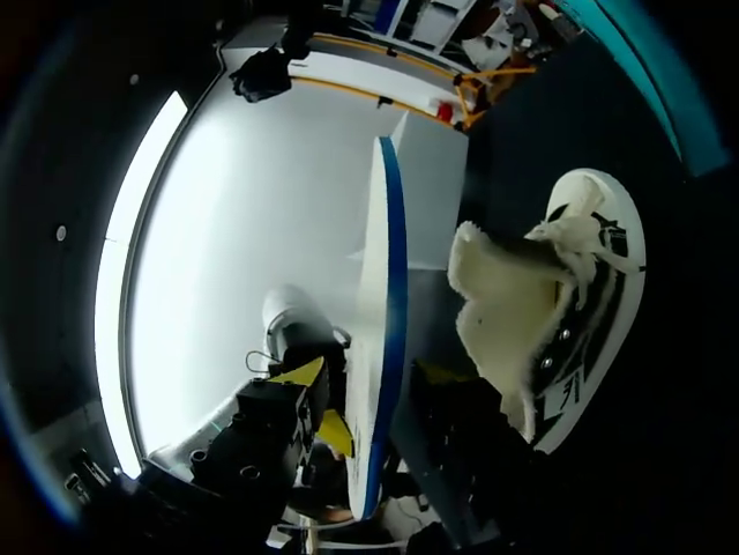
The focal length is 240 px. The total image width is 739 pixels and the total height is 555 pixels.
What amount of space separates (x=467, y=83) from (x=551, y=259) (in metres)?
2.24

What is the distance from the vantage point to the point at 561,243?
0.360ft

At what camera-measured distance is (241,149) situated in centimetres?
148.9

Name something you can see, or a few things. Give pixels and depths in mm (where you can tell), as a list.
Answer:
- insole (386, 290)
- shoe (579, 300): 99 mm

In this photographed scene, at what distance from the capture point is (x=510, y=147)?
0.29 metres

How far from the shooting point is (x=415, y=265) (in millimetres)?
462

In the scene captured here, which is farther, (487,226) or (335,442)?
(487,226)

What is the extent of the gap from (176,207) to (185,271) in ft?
1.69

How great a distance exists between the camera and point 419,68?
5.127 feet

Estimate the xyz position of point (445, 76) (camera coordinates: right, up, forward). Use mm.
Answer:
(676, 1812, 1614)

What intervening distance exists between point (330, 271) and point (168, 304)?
51.09 inches

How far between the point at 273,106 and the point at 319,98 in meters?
0.39

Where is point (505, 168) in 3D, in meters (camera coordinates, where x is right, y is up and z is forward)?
(0.200, 0.160, 0.301)

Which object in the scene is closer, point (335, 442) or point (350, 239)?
point (335, 442)

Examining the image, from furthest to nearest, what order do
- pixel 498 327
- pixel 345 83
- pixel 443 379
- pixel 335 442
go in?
pixel 345 83 > pixel 498 327 > pixel 335 442 > pixel 443 379

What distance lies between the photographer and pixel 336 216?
1.62 meters

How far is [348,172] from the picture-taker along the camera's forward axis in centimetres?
164.7

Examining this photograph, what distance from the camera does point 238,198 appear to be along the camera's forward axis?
1482 mm
